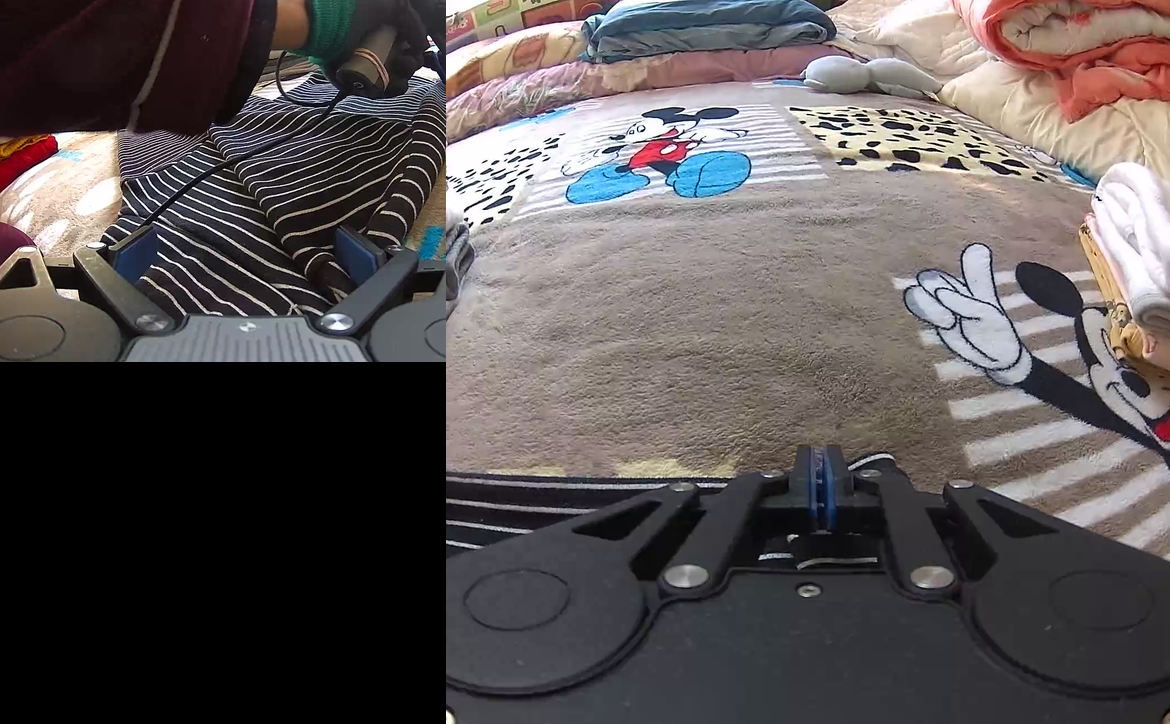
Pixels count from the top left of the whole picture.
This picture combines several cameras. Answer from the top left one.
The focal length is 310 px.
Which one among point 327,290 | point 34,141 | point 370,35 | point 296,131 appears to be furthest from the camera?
point 34,141

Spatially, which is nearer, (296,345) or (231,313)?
(296,345)

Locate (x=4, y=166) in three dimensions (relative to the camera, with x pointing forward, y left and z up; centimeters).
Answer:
(57.4, 48.4, 2.1)

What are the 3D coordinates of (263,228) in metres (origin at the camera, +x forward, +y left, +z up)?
(0.175, -0.022, -0.027)

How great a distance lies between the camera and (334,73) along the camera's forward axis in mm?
230

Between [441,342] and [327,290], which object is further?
[327,290]

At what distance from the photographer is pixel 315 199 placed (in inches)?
6.92

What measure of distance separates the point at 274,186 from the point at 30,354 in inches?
6.87

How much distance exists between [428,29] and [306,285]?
0.839 feet

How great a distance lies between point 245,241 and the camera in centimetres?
16.8

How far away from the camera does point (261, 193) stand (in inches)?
7.76

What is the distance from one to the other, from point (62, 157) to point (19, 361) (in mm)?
612

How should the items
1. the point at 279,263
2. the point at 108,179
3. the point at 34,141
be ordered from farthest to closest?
the point at 34,141 → the point at 108,179 → the point at 279,263

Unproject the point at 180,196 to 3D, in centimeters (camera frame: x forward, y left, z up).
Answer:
(23.8, 3.2, -1.2)

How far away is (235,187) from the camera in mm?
226

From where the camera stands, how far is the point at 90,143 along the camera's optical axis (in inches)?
23.53

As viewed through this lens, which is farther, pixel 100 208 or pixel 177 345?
pixel 100 208

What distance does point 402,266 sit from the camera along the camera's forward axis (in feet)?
0.247

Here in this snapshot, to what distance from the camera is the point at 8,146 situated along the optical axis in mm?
571

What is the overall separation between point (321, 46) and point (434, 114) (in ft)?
0.337

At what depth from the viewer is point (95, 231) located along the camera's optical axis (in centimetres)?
25.6

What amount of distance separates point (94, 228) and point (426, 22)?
1.167 ft

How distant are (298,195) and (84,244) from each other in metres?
0.178
